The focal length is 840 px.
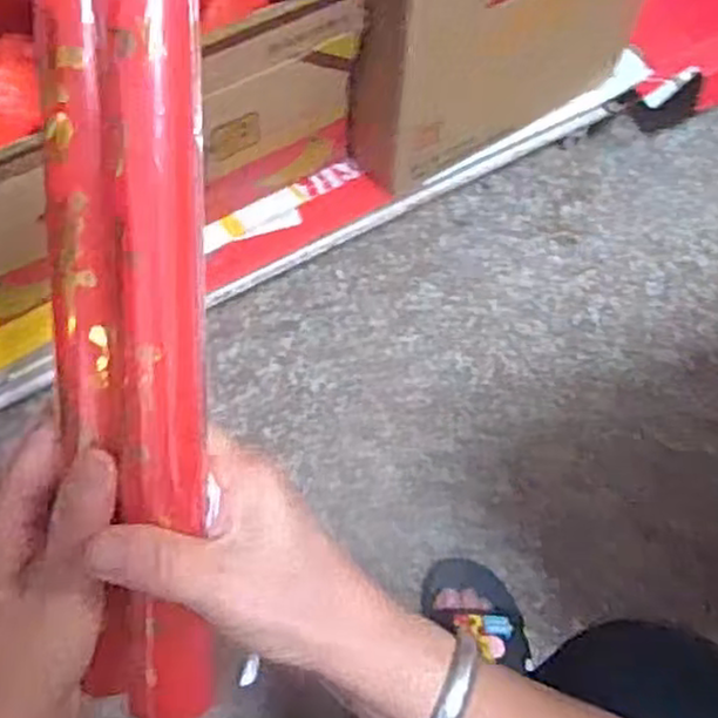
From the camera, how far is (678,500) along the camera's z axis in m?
0.917

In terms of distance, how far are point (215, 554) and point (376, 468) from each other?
0.602m

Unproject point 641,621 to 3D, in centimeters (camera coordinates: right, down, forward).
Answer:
(28.3, 26.2, 87.2)

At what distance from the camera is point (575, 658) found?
874 mm

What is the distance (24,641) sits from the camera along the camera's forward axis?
310 millimetres

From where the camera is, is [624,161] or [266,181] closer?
[266,181]

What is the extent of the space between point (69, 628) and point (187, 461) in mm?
72

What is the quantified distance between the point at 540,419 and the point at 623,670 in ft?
0.850

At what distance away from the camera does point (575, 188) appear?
3.467ft

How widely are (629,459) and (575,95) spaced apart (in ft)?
1.319

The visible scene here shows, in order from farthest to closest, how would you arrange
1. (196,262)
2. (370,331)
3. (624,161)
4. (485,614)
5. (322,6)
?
(624,161) → (370,331) → (485,614) → (322,6) → (196,262)

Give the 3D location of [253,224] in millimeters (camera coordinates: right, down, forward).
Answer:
(-108, -139, 861)

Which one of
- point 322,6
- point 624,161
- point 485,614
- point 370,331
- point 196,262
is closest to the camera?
point 196,262

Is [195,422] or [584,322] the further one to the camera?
[584,322]

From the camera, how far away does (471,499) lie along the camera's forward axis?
2.976 feet

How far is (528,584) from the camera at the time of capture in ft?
2.863

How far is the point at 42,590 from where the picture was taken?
1.021 ft

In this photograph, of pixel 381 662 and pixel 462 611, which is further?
pixel 462 611

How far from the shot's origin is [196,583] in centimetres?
30.8

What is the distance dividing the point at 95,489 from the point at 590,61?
75.7 centimetres

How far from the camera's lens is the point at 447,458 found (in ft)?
3.013

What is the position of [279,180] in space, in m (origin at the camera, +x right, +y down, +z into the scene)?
(-0.083, -0.187, 0.868)

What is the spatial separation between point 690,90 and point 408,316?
40.9 cm
